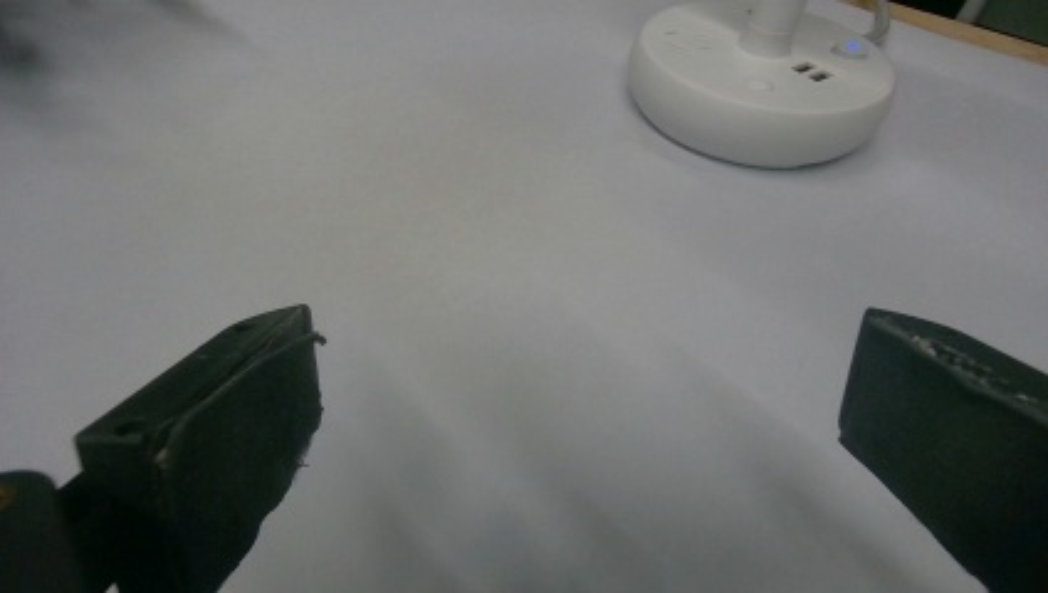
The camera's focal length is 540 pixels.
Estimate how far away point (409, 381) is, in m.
0.158
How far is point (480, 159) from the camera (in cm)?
23.1
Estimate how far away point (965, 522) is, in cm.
6.8
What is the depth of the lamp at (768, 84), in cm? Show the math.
Actual size ≈ 11.1 cm
Edge pixels: (631, 84), (893, 84)
Size in pixels = 893 − 631 = 262 px
Depth = focal length × actual size / size in pixels = 540 × 11.1 / 262 = 22.9 cm
